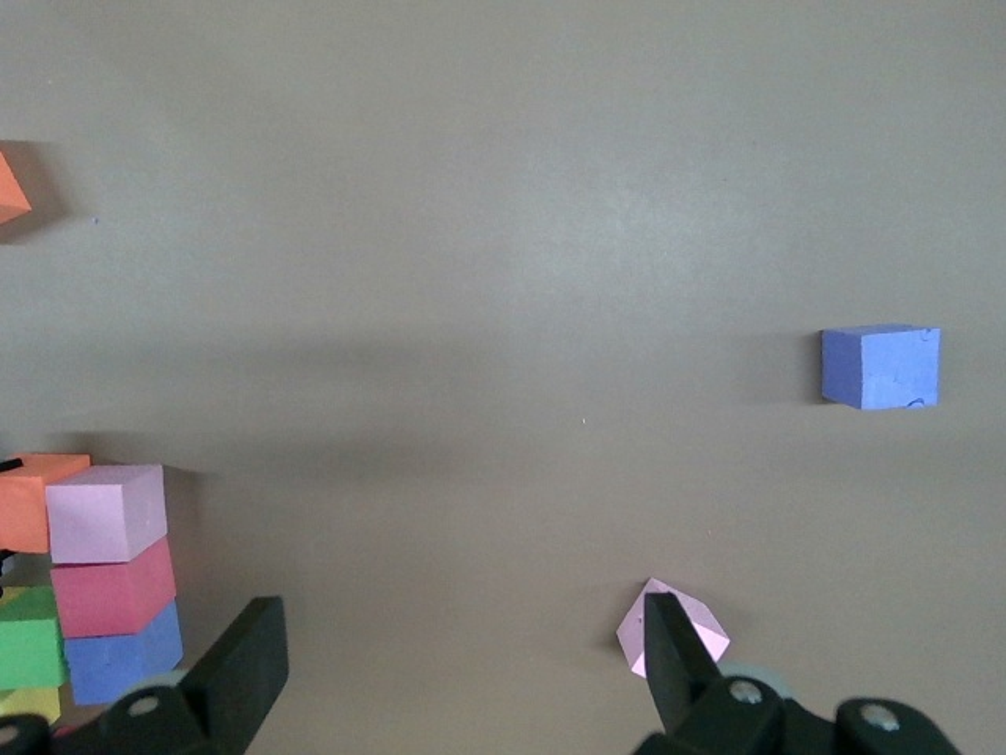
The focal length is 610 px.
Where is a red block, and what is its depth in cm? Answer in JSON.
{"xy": [102, 598], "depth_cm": 47.4}
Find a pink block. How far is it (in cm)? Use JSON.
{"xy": [106, 510], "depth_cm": 46.3}
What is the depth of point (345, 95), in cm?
47.9
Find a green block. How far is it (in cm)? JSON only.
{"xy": [33, 661], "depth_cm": 48.1}
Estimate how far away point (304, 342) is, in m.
0.506
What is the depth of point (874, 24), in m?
0.479
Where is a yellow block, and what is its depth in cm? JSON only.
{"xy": [40, 700], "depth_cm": 52.7}
